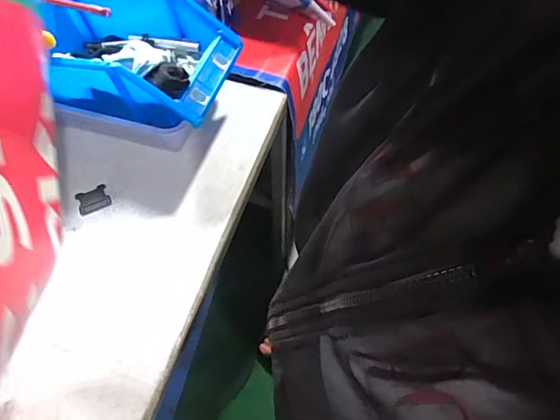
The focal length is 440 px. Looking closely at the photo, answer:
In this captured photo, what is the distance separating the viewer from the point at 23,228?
44.9 centimetres

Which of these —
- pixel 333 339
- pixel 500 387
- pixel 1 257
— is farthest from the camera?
pixel 1 257

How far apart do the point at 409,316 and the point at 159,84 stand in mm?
588

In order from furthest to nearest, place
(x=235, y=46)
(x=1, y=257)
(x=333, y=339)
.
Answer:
(x=235, y=46) → (x=1, y=257) → (x=333, y=339)

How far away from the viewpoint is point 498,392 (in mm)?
170

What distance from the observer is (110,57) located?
78.8 centimetres

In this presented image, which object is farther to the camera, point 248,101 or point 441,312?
point 248,101

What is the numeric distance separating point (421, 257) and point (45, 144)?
0.467 m

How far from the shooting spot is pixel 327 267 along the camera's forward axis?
264mm

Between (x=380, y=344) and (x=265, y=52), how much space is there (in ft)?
2.661

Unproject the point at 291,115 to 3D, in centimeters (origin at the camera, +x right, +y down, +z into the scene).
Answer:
(2.4, -19.7, 92.9)

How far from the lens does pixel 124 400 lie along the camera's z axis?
1.858ft

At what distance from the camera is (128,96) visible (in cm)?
68.9

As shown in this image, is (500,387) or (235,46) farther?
(235,46)

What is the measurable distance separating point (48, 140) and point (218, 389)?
1.013 meters

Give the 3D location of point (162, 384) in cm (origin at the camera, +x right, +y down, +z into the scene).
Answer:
(-15.3, 22.9, 58.0)

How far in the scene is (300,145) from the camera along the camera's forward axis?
1156 millimetres

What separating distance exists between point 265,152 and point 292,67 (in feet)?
0.710

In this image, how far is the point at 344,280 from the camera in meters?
0.248

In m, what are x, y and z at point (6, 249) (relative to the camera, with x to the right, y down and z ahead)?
(-0.243, 0.035, 0.393)

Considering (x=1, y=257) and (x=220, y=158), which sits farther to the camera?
(x=220, y=158)

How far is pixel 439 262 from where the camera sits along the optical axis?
193 mm

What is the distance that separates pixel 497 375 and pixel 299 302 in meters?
0.147
